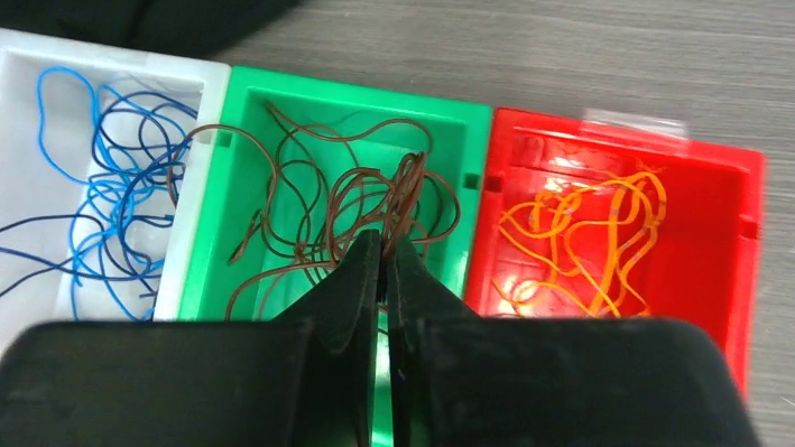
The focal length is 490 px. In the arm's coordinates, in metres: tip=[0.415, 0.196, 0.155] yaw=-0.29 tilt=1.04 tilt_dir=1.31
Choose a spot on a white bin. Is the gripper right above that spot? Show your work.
White bin: at (6, 188)
Going straight down, the gripper lands at: (396, 253)
Gap right in the image ≈ -0.192 m
Gap up in the image ≈ 0.031 m
Image right, in the arm's axes = (cos(yaw), sin(yaw)) = (cos(-0.29), sin(-0.29)) = (0.958, -0.286)
Image up, in the arm's axes = (-sin(yaw), cos(yaw)) = (0.286, 0.958)
Move = gap right × image right + gap up × image up = -0.192 × (0.958, -0.286) + 0.031 × (0.286, 0.958) = (-0.175, 0.085) m
New position = tip + move = (0.415, 0.196) + (-0.175, 0.085) = (0.240, 0.281) m
Distance to move = √((-0.175)² + 0.085²) = 0.195 m
Lined up (within 0.02 m)? 0.195 ≥ 0.02, so no
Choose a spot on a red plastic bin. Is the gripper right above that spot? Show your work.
Red plastic bin: at (692, 278)
Going straight down, the gripper lands at: (396, 253)
Gap right in the image ≈ 0.142 m
Gap up in the image ≈ -0.014 m
Image right, in the arm's axes = (cos(yaw), sin(yaw)) = (cos(-0.29), sin(-0.29)) = (0.958, -0.286)
Image up, in the arm's axes = (-sin(yaw), cos(yaw)) = (0.286, 0.958)
Move = gap right × image right + gap up × image up = 0.142 × (0.958, -0.286) + (-0.014) × (0.286, 0.958) = (0.132, -0.054) m
New position = tip + move = (0.415, 0.196) + (0.132, -0.054) = (0.547, 0.142) m
Distance to move = √(0.132² + (-0.054)²) = 0.143 m
Lined up (within 0.02 m)? 0.143 ≥ 0.02, so no
